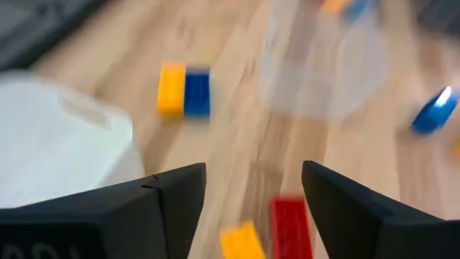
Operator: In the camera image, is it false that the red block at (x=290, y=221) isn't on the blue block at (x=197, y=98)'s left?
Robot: no
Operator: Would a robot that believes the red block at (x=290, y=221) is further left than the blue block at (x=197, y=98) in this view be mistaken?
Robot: yes
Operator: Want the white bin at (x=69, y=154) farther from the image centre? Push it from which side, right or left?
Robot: right
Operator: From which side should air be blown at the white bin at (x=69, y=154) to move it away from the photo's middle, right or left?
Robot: right
